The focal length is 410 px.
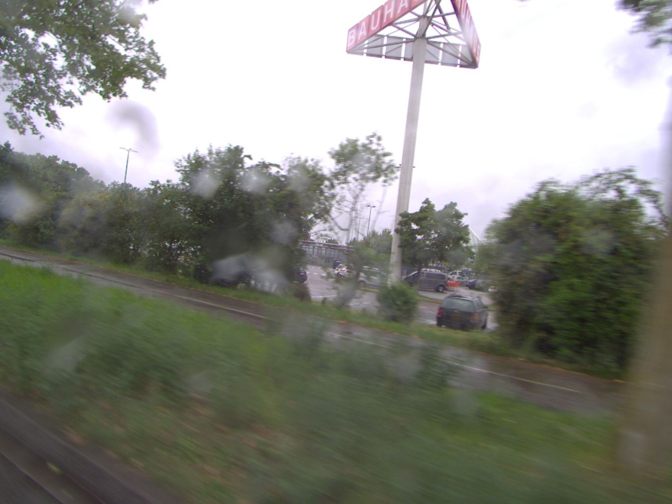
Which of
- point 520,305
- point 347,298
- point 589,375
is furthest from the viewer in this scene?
point 347,298

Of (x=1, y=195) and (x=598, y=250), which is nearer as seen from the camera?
(x=598, y=250)

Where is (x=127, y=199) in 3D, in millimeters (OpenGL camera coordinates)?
(-9523, 2309, -18602)

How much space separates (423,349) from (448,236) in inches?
858

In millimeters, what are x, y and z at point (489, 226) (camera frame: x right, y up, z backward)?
(3864, 619, -10601)

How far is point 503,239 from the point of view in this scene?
9485 mm

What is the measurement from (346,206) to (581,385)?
8.02 meters

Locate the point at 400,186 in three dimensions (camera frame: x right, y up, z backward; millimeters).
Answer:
(4849, 4771, -31634)

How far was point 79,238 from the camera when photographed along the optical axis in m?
20.2

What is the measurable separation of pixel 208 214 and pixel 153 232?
456cm

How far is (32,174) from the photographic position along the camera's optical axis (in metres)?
28.6

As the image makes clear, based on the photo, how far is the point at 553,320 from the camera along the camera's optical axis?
344 inches

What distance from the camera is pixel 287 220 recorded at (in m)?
14.0

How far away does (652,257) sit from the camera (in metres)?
8.37

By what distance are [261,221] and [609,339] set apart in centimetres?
973

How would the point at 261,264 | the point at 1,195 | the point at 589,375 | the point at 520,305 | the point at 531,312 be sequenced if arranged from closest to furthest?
the point at 589,375, the point at 520,305, the point at 531,312, the point at 261,264, the point at 1,195

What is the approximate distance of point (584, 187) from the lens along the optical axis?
9.14 meters

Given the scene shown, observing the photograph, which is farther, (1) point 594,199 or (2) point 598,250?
(1) point 594,199

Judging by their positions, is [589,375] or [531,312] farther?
[531,312]

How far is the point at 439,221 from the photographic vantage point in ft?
95.9

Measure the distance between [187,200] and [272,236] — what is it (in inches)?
146

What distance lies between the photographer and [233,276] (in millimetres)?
15851

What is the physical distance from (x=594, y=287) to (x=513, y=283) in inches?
61.1
